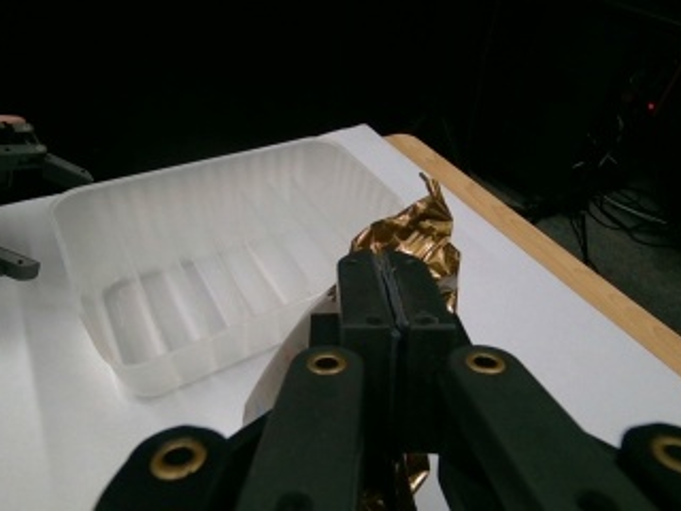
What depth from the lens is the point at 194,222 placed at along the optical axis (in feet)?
1.309

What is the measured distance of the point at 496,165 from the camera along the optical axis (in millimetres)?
1714

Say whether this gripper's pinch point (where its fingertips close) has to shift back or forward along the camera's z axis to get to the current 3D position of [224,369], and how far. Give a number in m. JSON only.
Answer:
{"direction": "forward", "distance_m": 0.228}

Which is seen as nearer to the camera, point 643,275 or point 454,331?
point 454,331

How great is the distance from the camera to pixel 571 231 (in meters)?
1.651

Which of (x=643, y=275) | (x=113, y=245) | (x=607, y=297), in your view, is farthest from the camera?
(x=643, y=275)

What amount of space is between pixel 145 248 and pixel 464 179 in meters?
0.394

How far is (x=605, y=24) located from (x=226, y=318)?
4.660 feet

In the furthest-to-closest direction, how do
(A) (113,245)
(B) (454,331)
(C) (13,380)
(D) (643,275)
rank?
(D) (643,275)
(A) (113,245)
(C) (13,380)
(B) (454,331)

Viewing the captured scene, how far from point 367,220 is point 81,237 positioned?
0.736 feet

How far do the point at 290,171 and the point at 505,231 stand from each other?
25.8 centimetres

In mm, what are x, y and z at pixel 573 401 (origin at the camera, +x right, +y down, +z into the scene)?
(175, 109, 346)

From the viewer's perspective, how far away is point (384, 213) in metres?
0.378

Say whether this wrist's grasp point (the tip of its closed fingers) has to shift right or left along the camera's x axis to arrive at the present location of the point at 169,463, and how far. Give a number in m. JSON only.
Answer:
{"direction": "left", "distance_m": 0.029}

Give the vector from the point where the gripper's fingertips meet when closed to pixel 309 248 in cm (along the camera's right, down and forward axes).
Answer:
(-3.8, -1.4, 33.5)

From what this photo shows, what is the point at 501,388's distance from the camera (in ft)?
0.210

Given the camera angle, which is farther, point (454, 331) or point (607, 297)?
point (607, 297)

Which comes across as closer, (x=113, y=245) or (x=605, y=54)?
(x=113, y=245)

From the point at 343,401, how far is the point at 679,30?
119.0 cm

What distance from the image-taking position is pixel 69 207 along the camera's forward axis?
332 mm

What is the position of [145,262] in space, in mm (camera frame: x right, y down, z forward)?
(-168, 6, 398)

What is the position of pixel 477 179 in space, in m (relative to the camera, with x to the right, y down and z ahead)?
(0.522, -0.288, 1.762)

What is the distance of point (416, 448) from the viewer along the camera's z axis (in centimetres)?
8.1

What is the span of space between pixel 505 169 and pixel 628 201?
1.915 feet

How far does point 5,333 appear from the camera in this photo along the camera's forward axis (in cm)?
34.9

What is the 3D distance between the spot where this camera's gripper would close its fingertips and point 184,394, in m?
0.258

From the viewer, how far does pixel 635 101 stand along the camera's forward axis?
5.713ft
